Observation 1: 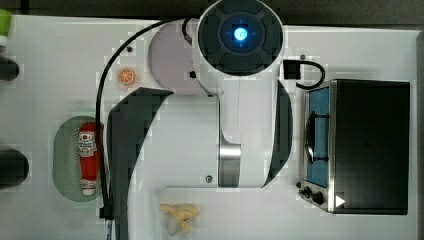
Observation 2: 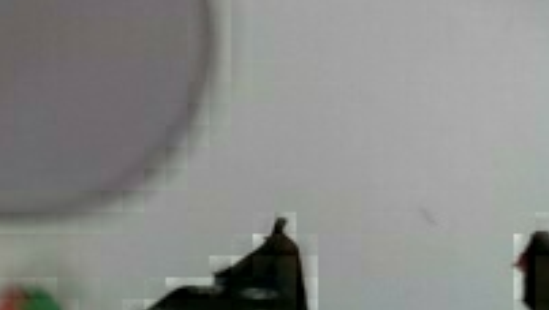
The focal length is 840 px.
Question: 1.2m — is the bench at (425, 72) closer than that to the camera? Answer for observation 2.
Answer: Yes

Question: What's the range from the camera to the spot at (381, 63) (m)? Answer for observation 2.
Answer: 0.545

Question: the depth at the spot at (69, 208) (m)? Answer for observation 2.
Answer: 0.542

